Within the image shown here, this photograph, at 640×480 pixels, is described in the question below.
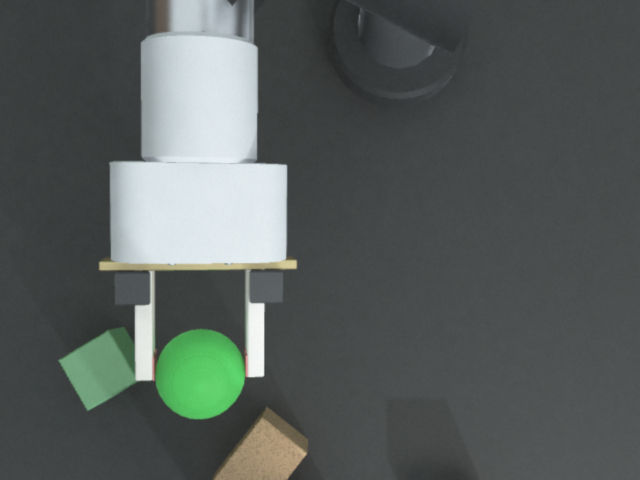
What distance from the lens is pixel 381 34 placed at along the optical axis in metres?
0.505

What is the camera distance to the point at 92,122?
0.595 meters

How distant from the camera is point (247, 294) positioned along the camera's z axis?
0.446m

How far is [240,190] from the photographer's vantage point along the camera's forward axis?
1.394 ft

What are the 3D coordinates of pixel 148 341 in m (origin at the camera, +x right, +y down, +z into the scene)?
(-0.106, 0.063, 0.436)

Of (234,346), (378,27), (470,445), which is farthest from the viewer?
(470,445)

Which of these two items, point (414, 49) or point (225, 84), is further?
point (414, 49)

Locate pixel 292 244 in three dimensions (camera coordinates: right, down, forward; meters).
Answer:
(-0.023, 0.004, 0.588)

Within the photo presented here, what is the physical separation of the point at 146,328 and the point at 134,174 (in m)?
0.095

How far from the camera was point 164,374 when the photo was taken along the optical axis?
1.425 feet

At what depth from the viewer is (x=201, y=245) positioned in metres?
0.424

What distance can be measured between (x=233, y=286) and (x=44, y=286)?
156 millimetres

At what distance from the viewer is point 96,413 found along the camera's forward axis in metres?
0.579

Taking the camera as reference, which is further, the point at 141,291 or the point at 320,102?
the point at 320,102

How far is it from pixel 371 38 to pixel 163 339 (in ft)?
0.955

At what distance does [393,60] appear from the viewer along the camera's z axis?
545 millimetres

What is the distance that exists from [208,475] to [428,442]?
0.594 ft

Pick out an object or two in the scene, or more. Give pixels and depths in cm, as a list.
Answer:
- ball (200,374): 42.8 cm
